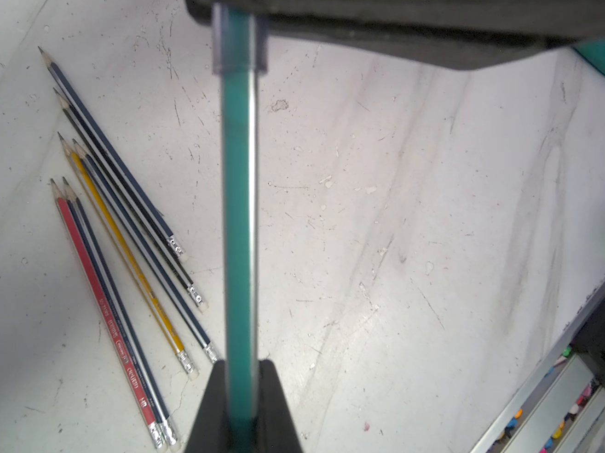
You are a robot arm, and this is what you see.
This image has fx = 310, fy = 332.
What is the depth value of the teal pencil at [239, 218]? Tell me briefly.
Depth: 5.9 centimeters.
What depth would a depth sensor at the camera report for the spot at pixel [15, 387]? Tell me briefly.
About 17.4 centimeters.
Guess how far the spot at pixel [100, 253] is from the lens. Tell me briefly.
19.6 centimeters or so.
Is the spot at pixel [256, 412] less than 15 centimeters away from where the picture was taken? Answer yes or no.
yes
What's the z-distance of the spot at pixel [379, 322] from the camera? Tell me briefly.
The camera is 25.7 centimeters from the spot at pixel [379, 322].
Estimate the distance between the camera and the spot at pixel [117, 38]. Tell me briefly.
The spot at pixel [117, 38] sits about 21.5 centimeters away.
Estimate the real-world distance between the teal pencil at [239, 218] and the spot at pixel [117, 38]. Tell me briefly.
Estimated: 24.9 centimeters.
